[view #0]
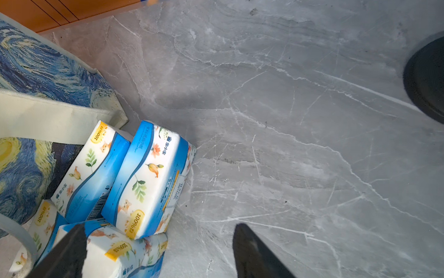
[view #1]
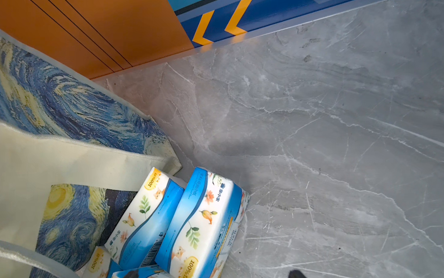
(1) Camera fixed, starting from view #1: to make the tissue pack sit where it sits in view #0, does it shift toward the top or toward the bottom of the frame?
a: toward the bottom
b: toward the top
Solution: b: toward the top
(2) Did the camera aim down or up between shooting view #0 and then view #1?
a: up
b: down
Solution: a: up
